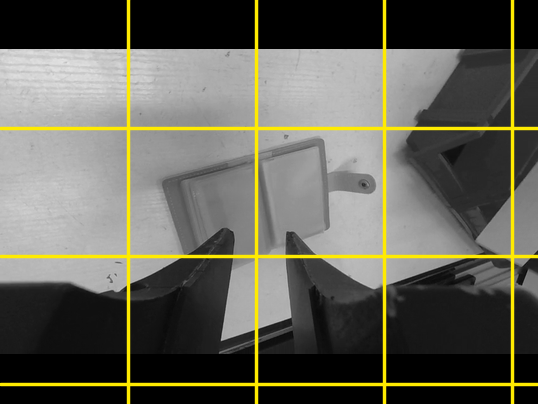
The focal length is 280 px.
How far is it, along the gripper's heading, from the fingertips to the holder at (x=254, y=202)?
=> approximately 8.4 cm
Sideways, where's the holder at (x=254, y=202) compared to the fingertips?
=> left: 0.8 cm
